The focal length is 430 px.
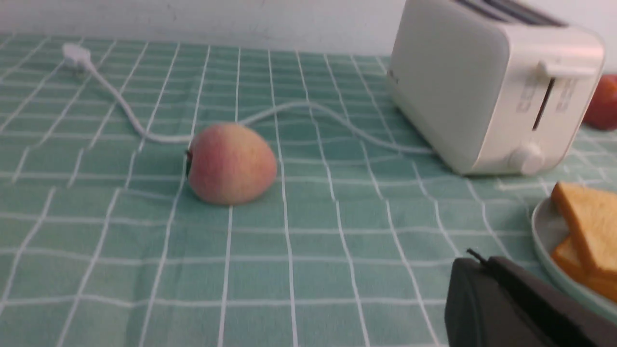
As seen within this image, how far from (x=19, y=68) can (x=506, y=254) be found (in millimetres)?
555

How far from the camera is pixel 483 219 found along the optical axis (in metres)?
0.406

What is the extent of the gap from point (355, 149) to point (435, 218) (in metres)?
0.125

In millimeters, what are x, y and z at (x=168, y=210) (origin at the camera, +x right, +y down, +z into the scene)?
(-114, 25, 348)

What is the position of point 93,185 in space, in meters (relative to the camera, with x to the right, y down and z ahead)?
(-0.178, 0.005, 0.359)

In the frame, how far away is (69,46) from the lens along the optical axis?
1.829 ft

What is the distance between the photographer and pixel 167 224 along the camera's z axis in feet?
1.098

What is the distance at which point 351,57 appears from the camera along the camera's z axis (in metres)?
0.739

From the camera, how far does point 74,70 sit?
0.526 meters

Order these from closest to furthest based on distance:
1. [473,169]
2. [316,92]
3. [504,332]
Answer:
[504,332] < [473,169] < [316,92]

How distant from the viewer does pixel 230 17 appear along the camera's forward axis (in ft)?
2.371

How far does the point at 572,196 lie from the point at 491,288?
358mm

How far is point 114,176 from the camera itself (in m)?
0.374

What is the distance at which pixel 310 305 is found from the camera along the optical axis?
0.959ft

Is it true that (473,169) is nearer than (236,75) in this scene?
Yes

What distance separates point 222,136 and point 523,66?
0.264 m

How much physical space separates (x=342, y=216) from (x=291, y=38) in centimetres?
47.5

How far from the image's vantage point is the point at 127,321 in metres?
0.261

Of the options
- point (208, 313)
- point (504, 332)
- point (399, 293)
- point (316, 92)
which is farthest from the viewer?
point (316, 92)

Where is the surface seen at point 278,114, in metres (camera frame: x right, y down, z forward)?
(-0.039, -0.077, 0.518)

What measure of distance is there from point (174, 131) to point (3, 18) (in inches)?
17.63

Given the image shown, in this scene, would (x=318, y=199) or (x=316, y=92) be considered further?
(x=316, y=92)

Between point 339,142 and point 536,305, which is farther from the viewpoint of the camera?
point 339,142
